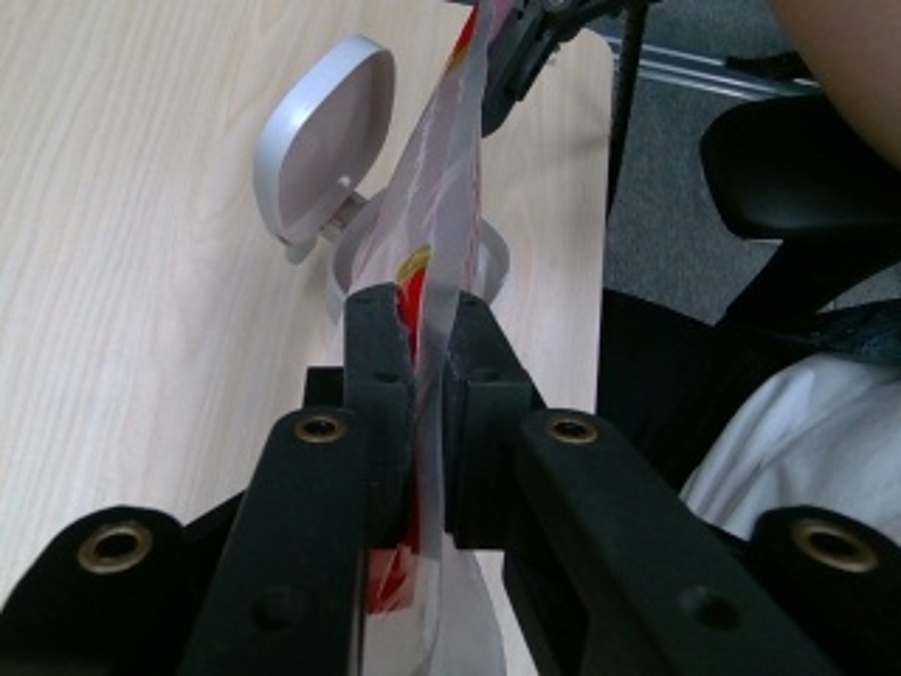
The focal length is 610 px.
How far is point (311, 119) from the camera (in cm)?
20.4
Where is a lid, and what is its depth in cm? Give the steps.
Location: (328, 136)
Opposite edges: (284, 251), (356, 34)
Apparent span = sqrt((356 - 284)**2 + (251 - 34)**2) = 229 px
Physical span ~ 8.8 cm
Depth = focal length * physical span / apparent span = 610 * 8.8 / 229 = 23.4 cm
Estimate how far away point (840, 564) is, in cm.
5.8
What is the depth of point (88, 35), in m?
0.421
